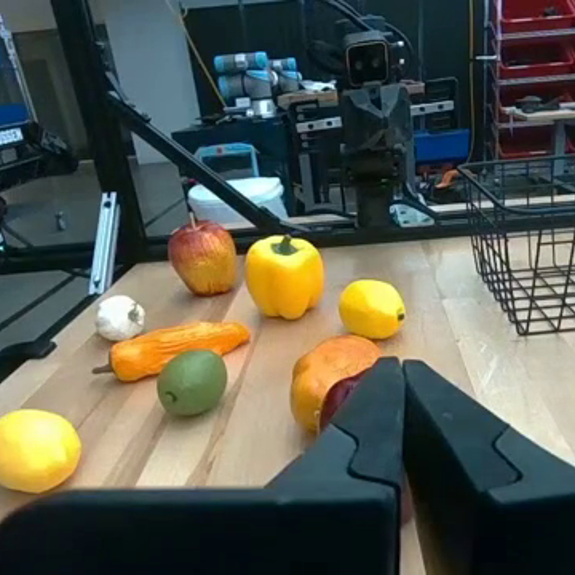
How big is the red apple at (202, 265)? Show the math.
Actual size ≈ 8.5 cm
Edges: (202, 221), (202, 294)
Size in the image = 294 - 221 = 73 px
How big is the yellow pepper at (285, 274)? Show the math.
Actual size ≈ 8.0 cm
Edges: (285, 237), (285, 317)
Size in the image = 317 - 237 = 80 px
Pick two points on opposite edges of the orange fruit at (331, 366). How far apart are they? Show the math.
Actual size ≈ 7.4 cm
Edges: (292, 414), (357, 336)
Size in the image = √((357 - 292)² + (414 - 336)²) = 102 px
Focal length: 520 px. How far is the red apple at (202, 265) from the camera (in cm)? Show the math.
Distance from the camera = focal length · actual size / size in the image = 520 · 8.5 / 73 = 60.5 cm
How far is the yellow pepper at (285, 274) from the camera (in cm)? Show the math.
Distance from the camera = focal length · actual size / size in the image = 520 · 8.0 / 80 = 52.0 cm
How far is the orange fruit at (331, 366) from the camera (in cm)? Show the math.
Distance from the camera = focal length · actual size / size in the image = 520 · 7.4 / 102 = 37.7 cm
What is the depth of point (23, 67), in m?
3.997
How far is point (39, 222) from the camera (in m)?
4.435
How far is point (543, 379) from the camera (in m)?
0.405
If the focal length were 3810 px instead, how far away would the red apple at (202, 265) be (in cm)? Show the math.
Distance from the camera = focal length · actual size / size in the image = 3810 · 8.5 / 73 = 443.6 cm
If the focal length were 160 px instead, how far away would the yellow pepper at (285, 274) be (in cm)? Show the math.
Distance from the camera = focal length · actual size / size in the image = 160 · 8.0 / 80 = 16.0 cm
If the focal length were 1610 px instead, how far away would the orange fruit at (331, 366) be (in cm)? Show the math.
Distance from the camera = focal length · actual size / size in the image = 1610 · 7.4 / 102 = 116.8 cm
